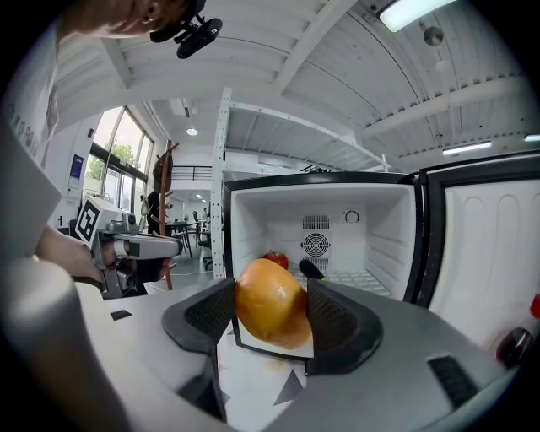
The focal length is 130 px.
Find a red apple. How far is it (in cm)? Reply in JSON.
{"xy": [276, 258], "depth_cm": 34.1}
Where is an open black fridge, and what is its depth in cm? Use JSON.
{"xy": [252, 211], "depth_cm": 35.0}
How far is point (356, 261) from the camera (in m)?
0.373
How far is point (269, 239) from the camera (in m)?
0.466
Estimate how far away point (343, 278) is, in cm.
31.8
